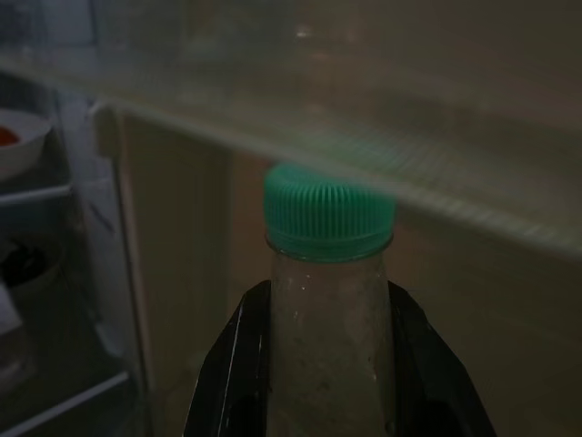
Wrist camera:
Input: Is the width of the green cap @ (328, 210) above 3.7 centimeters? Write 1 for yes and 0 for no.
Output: 0
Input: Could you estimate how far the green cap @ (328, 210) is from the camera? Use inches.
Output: roughly 2.7 inches
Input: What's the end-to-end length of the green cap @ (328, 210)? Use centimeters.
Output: roughly 2.7 centimeters
